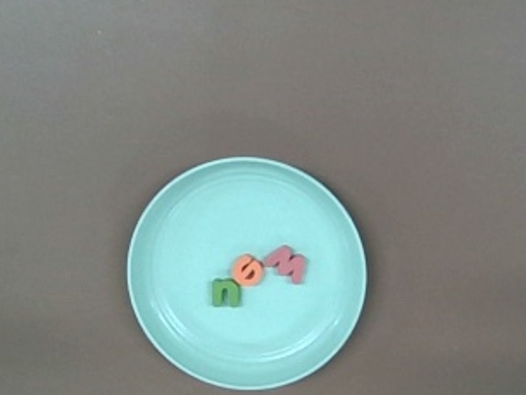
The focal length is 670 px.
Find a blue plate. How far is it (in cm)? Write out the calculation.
Position in the image: (233, 207)
Opposite edges: (128, 273), (364, 273)
Span in pixels = 364 - 128 = 236 px
Actual span ≈ 19.8 cm
Depth = focal length · actual span / span in pixels = 670 · 19.8 / 236 = 56.2 cm
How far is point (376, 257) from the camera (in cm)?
57.2
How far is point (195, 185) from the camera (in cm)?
55.1
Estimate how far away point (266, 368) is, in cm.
58.3
